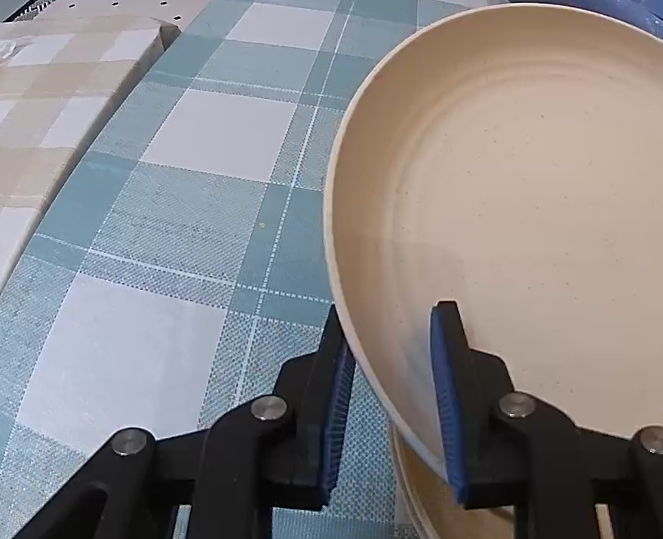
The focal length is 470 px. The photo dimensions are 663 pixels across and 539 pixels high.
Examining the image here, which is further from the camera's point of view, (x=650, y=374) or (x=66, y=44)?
(x=66, y=44)

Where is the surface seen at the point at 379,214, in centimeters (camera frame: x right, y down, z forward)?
(1.5, -1.7, 14.2)

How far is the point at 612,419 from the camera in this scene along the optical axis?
4.89 inches

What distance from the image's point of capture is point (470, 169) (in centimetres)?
15.7

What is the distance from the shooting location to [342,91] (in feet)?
1.096

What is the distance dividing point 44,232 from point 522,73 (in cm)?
26.8

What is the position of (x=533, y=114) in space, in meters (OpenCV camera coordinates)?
(0.080, -0.061, 0.164)

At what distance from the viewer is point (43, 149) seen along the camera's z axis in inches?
16.22

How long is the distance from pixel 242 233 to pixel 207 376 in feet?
0.275

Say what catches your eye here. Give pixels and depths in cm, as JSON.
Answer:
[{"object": "table", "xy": [210, 146], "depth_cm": 28.7}, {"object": "cream plate", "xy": [572, 236], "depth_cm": 15.2}]

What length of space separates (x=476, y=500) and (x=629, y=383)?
0.321 feet

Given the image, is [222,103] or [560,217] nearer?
[560,217]

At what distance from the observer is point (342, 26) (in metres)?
0.398

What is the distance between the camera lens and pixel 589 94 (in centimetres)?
16.5

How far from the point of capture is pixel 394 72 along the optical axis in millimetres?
142

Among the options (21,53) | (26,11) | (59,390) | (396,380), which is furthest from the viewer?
(26,11)

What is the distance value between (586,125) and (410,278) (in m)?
0.103

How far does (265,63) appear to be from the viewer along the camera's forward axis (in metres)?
0.350
